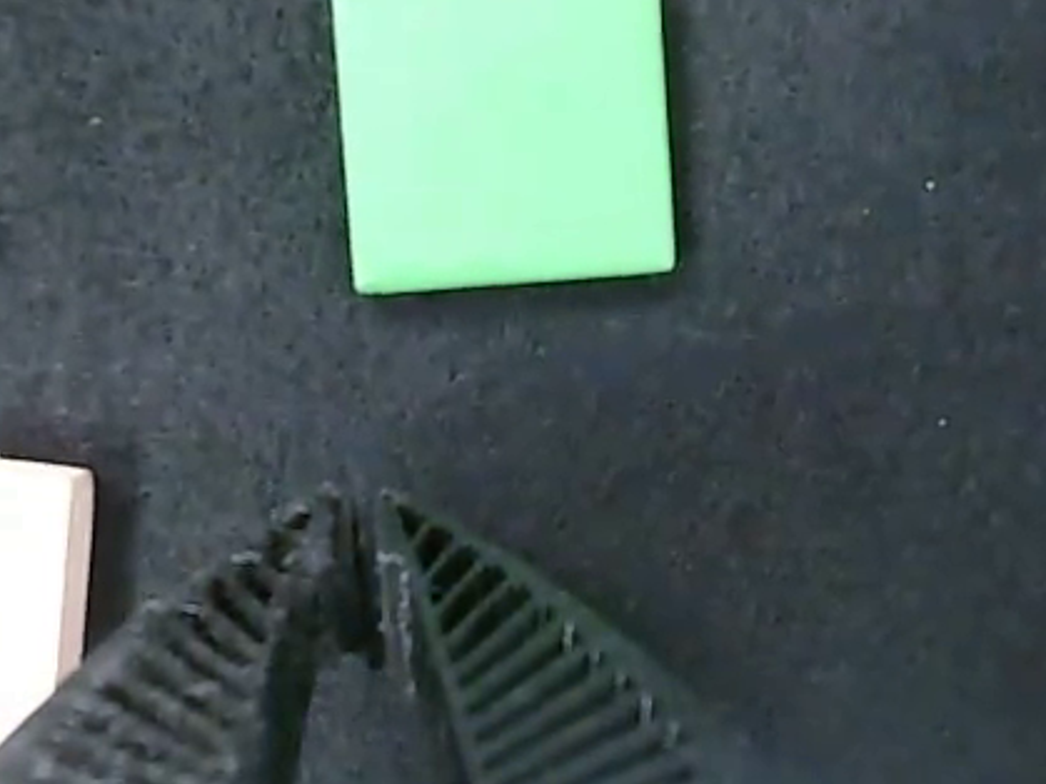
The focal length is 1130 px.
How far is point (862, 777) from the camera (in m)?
0.137
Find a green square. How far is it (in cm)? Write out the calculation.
Position in the image: (508, 113)
Opposite edges: (340, 129), (666, 107)
Span in the image = √((666 - 340)² + (129 - 107)²) = 327 px
Actual span ≈ 3.6 cm
Depth = focal length · actual span / span in the image = 1130 · 3.6 / 327 = 12.4 cm
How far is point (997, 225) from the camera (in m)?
0.135
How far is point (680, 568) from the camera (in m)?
0.136
